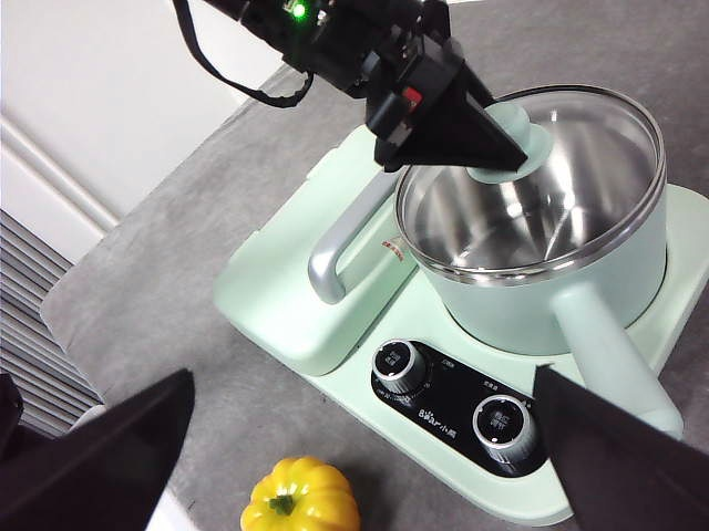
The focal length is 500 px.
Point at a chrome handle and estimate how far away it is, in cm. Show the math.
Location: (326, 282)
Edges: (317, 296), (372, 178)
Size in pixels = sqrt((372 - 317)^2 + (296 - 178)^2) = 130 px
Real size: about 10.3 cm
Distance from the camera = focal length * real size / size in pixels = 500 * 10.3 / 130 = 39.6 cm
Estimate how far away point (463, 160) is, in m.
0.281
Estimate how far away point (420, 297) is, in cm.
39.4
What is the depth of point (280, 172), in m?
0.728
